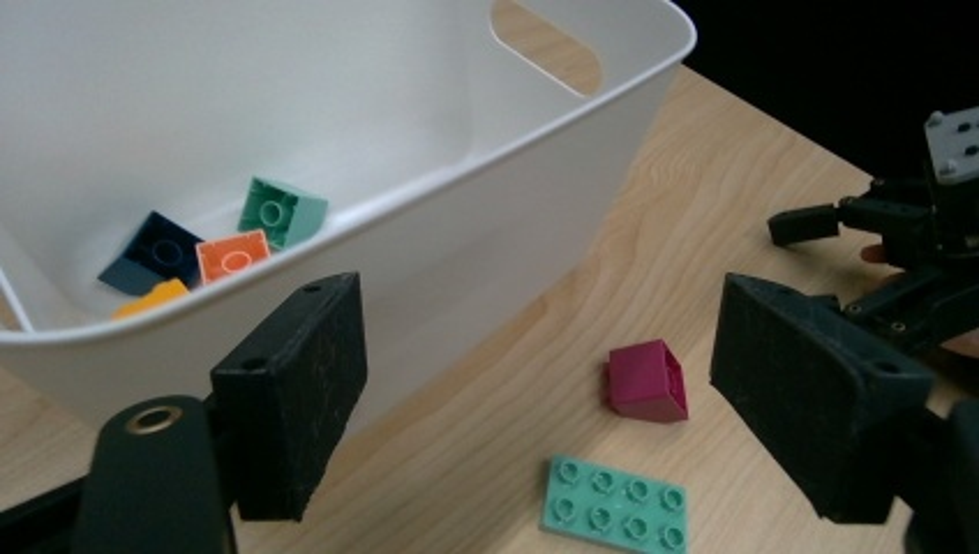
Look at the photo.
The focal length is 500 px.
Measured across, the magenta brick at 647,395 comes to 4 cm.
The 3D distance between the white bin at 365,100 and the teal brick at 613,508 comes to 27 cm.
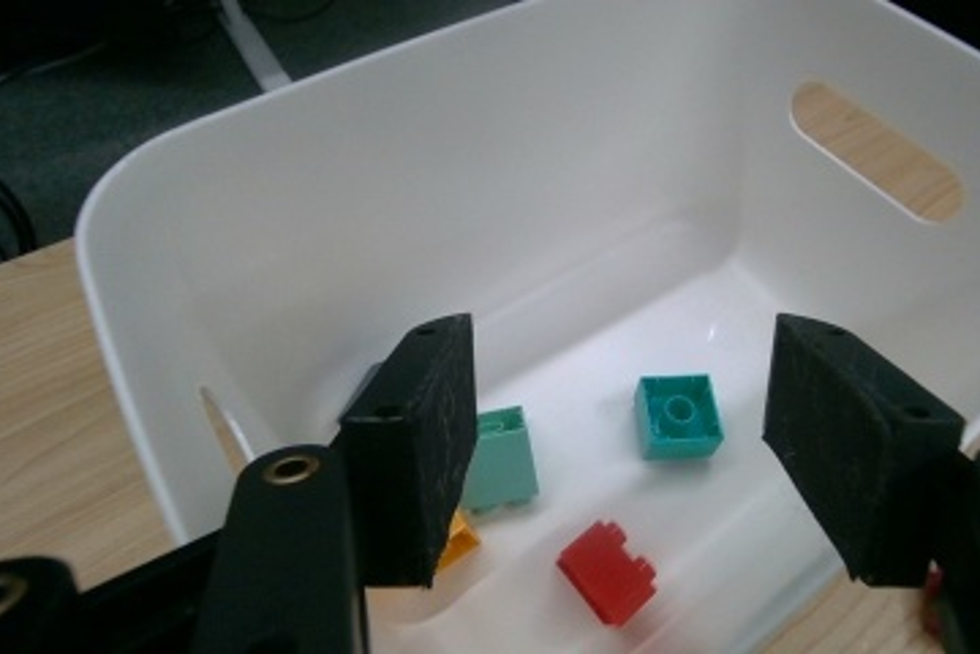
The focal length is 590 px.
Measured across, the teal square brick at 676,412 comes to 3 cm.
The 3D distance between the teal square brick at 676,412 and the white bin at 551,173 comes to 12 cm.
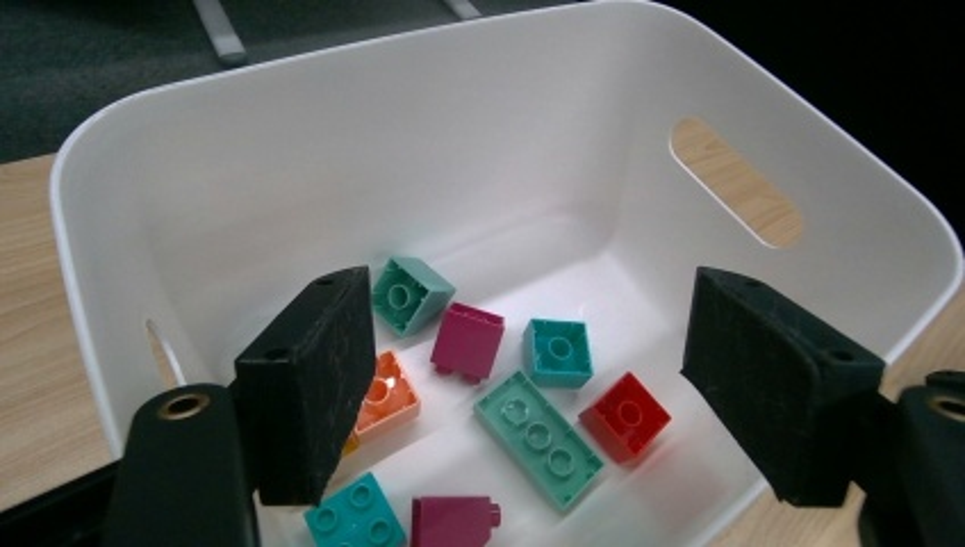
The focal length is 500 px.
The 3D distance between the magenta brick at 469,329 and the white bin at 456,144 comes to 9 cm.
